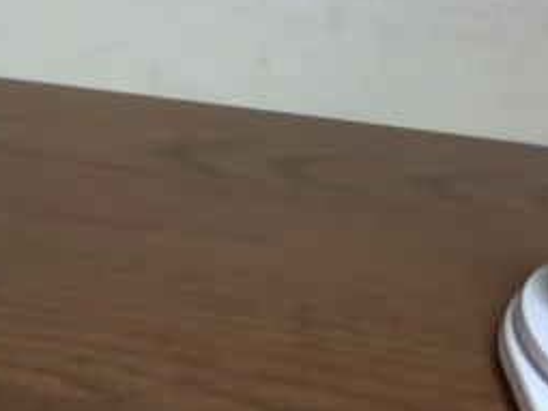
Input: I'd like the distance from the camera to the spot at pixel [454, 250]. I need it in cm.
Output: 45.9
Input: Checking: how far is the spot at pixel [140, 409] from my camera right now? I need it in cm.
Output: 30.6
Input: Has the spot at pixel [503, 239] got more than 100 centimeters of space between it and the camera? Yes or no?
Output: no
